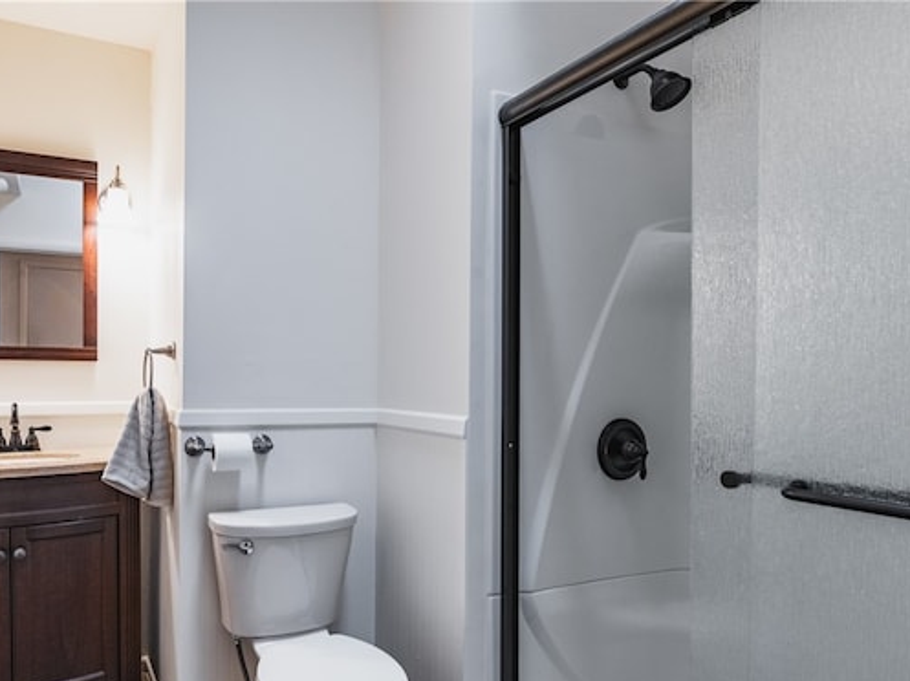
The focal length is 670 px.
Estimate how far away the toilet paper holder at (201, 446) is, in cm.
192.2
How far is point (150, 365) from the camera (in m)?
2.187
